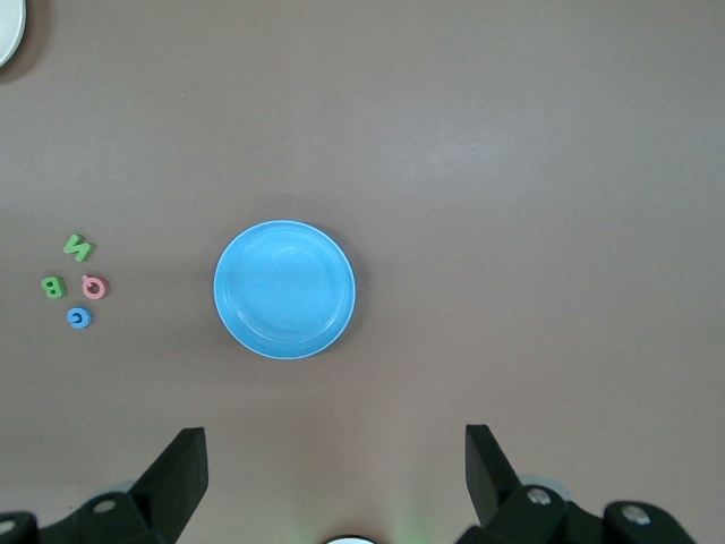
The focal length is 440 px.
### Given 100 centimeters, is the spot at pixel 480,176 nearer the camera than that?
Yes

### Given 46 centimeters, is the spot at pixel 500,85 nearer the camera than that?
No

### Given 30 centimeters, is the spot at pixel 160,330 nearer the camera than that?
No

